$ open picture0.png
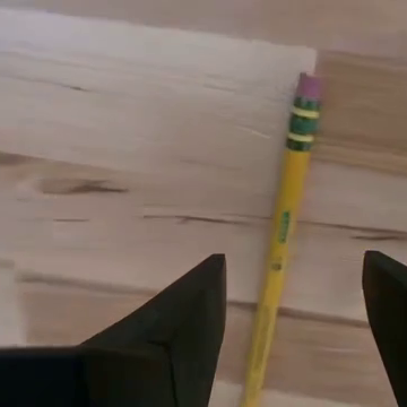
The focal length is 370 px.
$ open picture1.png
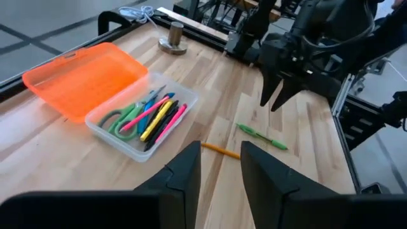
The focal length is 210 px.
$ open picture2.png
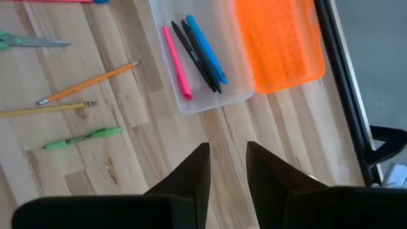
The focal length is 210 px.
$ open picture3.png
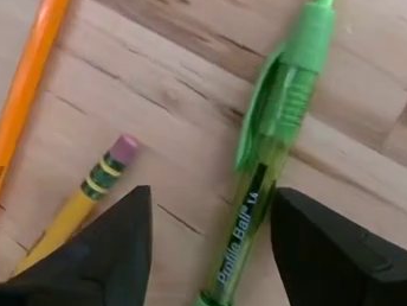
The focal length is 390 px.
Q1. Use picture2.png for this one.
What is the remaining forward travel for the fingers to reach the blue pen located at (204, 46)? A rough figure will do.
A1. About 28 centimetres

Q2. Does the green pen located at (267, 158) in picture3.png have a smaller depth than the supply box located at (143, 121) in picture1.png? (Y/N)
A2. Y

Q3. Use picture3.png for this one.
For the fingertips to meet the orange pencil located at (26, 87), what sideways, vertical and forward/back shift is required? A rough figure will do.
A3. Left: 5 centimetres; up: 3 centimetres; back: 1 centimetre

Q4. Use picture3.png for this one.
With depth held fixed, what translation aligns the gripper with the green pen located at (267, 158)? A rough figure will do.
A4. Right: 1 centimetre; up: 2 centimetres

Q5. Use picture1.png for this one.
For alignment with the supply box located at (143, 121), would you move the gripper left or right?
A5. Left

